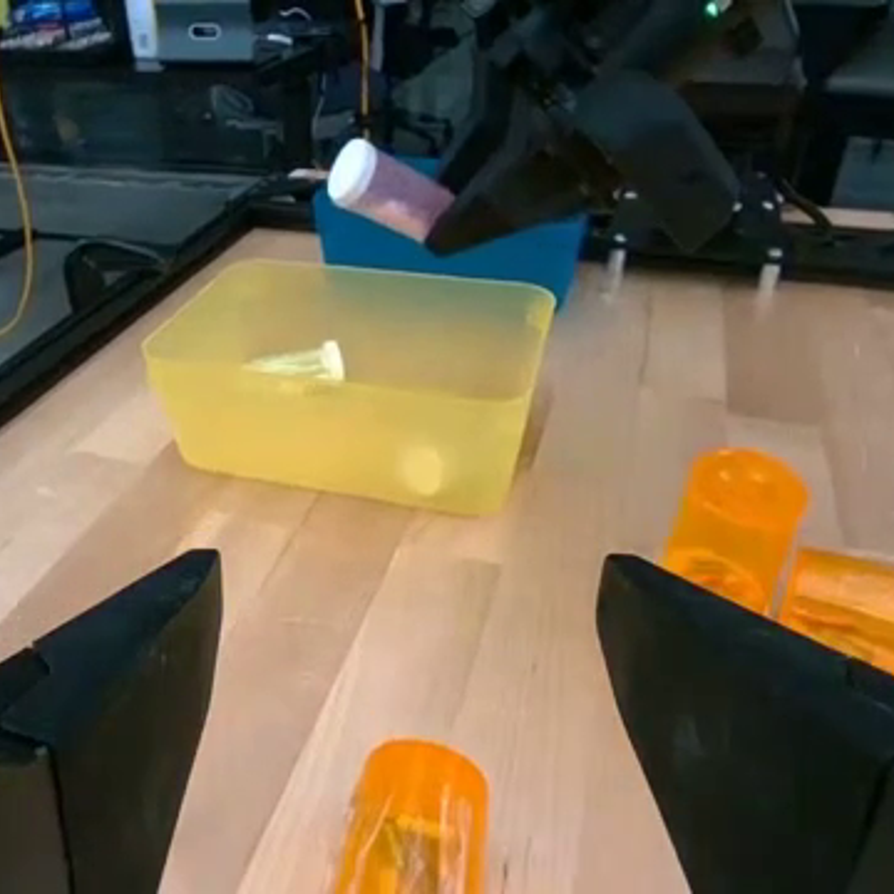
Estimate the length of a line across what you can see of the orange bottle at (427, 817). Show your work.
Actual span ≈ 4.0 cm
Edge pixels: (351, 817), (485, 817)
Span in the image = 485 − 351 = 134 px
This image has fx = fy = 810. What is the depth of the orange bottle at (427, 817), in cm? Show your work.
Distance = focal length × actual span ÷ span in the image = 810 × 4.0 ÷ 134 = 24.2 cm
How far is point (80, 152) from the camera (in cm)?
360.2
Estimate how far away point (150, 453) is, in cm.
45.2
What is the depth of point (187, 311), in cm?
44.5
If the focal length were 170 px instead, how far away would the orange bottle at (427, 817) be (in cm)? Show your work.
Distance = focal length × actual span ÷ span in the image = 170 × 4.0 ÷ 134 = 5.1 cm
